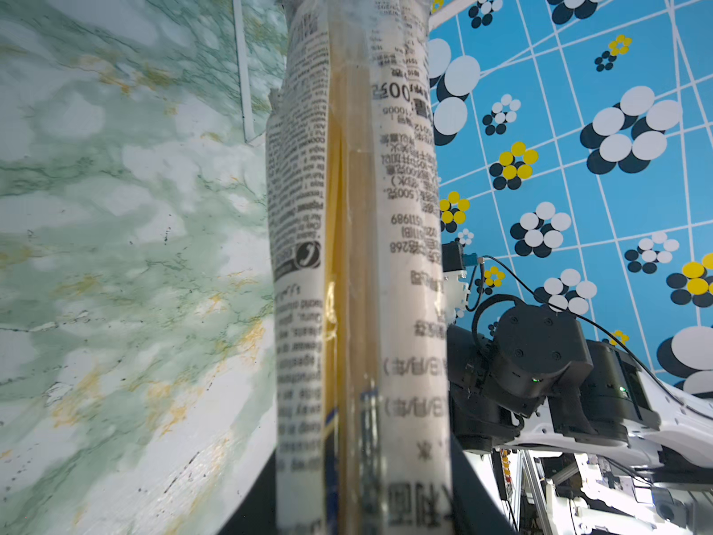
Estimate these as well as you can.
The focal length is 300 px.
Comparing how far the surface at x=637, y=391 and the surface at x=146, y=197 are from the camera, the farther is the surface at x=637, y=391.
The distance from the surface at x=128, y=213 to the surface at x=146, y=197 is 0.019 meters.
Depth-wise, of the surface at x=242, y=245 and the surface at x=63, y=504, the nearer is the surface at x=63, y=504.
